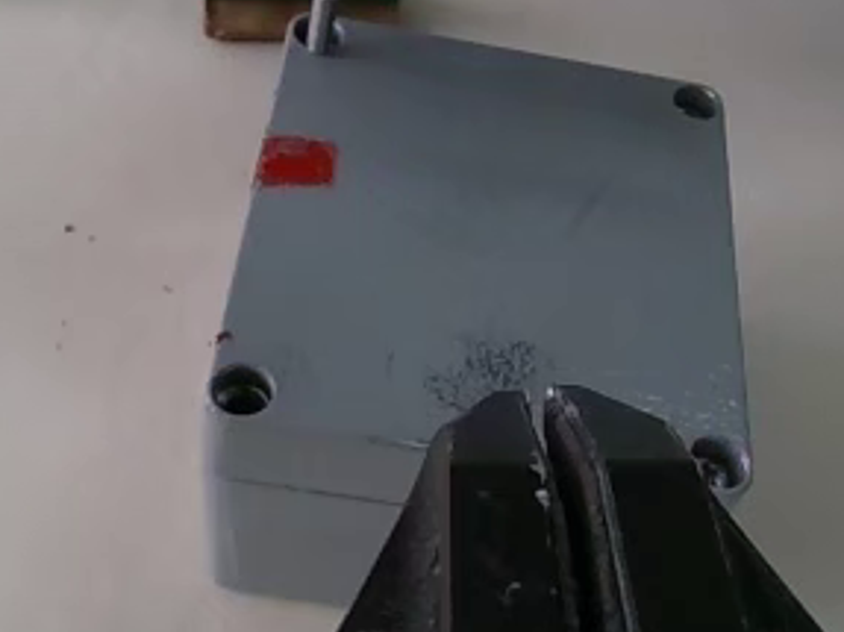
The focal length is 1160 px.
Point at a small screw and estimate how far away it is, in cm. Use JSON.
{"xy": [324, 30], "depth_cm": 17.6}
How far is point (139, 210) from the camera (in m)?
0.231
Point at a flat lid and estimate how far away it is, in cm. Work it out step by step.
Location: (486, 224)
Edge pixels: (239, 261), (733, 261)
Apparent span = 733 - 239 = 494 px
Real span ≈ 7.0 cm
Distance = focal length × real span / apparent span = 1160 × 7.0 / 494 = 16.4 cm
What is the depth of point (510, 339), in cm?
15.6
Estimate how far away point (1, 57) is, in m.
0.248
